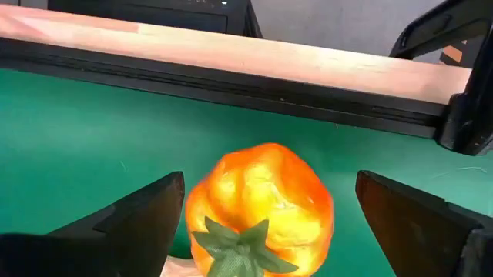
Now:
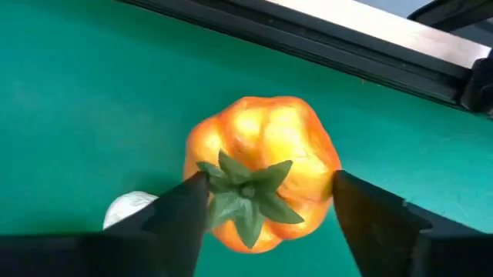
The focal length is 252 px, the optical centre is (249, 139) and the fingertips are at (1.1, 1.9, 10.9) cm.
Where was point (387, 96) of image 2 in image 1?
[367, 137]
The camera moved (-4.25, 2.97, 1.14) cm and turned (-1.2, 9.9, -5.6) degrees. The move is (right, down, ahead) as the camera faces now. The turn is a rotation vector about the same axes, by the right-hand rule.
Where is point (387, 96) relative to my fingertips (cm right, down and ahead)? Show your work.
Match in image 1: (367, 137)
Lens distortion: small
With the camera's turn undone = (367, 137) rotated by (1.2, -9.9, 5.6) degrees = (317, 141)
Parallax in x = 317 − 387 = -70 px
Pixels from centre = 317 − 249 = 68 px
Depth = (focal length × move right − pixels from centre × move ahead) ÷ parallax = (252 × (-4.25) − 68 × 1.14) ÷ (-70) = (-1071 − 77.52) ÷ (-70) = -1148.52 ÷ (-70) = 16.4 cm
Right of the camera ≈ 9.1 cm
Down from the camera ≈ -2.9 cm
From the fingertips = (right, down, depth) − fingertips = (9.1, -2.9, 16.4) − (1.1, 1.9, 10.9) = (8.0, -4.8, 5.5) cm
Between the fingers? no
